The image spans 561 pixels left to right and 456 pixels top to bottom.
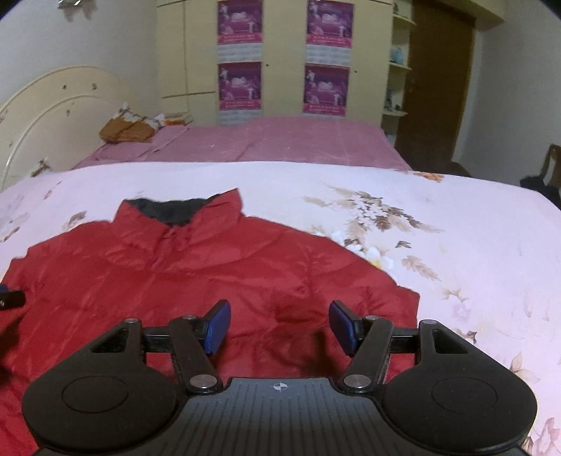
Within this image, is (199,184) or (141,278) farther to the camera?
(199,184)

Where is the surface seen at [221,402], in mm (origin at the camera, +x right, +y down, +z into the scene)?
(-14, 38, 52)

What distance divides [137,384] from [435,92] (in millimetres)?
3402

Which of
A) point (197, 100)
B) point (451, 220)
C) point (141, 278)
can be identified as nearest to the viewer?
point (141, 278)

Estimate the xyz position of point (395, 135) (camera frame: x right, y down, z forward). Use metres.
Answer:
(1.339, -1.248, 2.673)

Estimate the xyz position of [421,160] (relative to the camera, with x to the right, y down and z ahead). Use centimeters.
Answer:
(173.8, -101.8, 278.3)

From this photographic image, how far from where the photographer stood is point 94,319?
0.209 m

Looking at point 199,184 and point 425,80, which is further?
point 425,80

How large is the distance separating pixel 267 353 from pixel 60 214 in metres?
0.495

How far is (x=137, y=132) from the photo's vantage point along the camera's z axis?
1.520 m

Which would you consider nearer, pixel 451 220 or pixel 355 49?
pixel 451 220

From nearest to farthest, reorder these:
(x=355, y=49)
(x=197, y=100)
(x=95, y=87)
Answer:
1. (x=95, y=87)
2. (x=355, y=49)
3. (x=197, y=100)

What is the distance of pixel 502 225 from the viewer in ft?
1.238

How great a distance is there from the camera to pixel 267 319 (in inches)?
8.69

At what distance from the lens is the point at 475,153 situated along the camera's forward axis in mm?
2392

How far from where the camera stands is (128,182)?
478 mm

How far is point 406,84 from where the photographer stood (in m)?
2.288

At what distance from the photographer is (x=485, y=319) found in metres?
0.234

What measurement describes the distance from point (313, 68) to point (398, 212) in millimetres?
2155

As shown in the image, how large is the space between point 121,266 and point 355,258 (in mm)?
285

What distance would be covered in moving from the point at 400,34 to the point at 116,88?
9.128 ft

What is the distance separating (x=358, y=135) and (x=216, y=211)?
4.973ft

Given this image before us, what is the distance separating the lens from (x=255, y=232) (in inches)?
12.93
